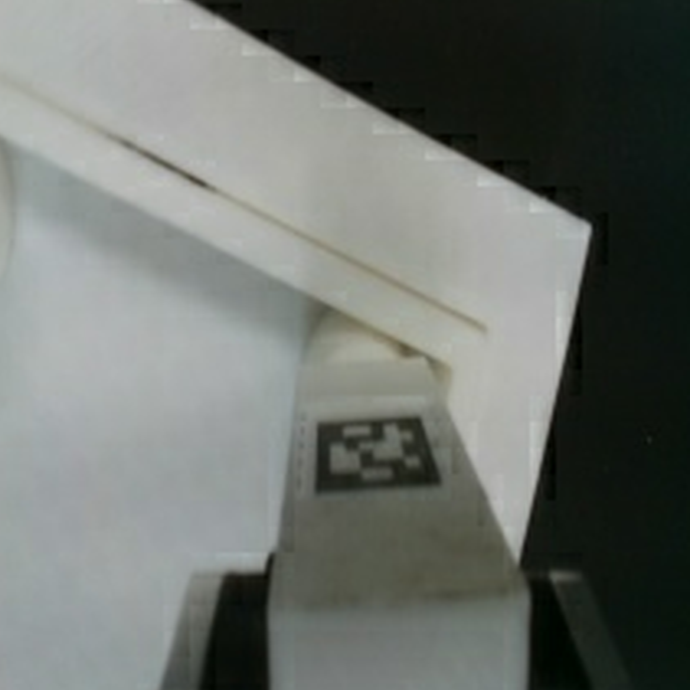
| pixel [47, 469] compared to pixel [387, 672], nearer | Pixel [387, 672] |
| relative depth pixel [521, 14] wrt pixel [423, 184] | 2.2 cm |
| viewer distance to pixel [158, 426] | 15.5 cm |
| sensor-to-pixel [498, 60] distance | 14.5 cm |
| pixel [609, 214] depth value | 15.3 cm |
| 3D dist pixel [521, 14] to pixel [498, 60] | 0.9 cm |
